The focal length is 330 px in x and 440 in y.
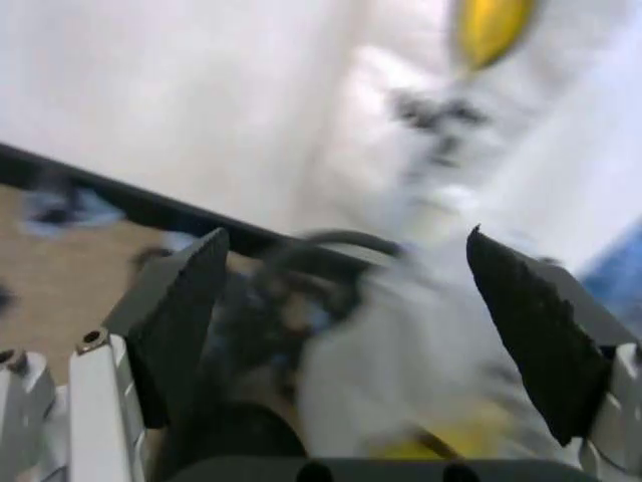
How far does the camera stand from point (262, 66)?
0.37 metres

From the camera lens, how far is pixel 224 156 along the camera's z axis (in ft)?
1.43

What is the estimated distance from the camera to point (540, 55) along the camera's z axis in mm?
369

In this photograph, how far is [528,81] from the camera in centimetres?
38.6

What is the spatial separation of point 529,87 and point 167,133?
0.45 meters

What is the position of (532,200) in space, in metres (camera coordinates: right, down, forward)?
(0.346, -0.053, 0.529)

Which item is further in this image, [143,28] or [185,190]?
[185,190]

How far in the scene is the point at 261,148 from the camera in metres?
0.43

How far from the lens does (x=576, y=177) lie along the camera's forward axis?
0.51m

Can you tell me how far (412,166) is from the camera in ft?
1.04

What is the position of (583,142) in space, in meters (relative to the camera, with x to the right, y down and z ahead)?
(0.382, -0.111, 0.470)

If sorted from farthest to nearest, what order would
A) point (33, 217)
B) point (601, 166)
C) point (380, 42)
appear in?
point (601, 166) → point (33, 217) → point (380, 42)

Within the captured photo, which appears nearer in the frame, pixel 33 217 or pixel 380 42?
pixel 380 42

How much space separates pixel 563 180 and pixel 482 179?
15.7 centimetres

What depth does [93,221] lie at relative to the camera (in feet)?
1.47

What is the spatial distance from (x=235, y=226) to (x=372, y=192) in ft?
0.81

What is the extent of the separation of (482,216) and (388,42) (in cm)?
32.9

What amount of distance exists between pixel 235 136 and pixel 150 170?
0.12 m

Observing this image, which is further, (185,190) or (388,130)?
(185,190)

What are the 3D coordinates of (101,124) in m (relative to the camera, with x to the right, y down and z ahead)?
(-0.269, -0.110, 0.396)

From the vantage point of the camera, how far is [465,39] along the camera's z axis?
0.900 ft

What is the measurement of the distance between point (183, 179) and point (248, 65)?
160 millimetres

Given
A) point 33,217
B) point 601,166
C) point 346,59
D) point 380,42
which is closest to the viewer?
point 380,42
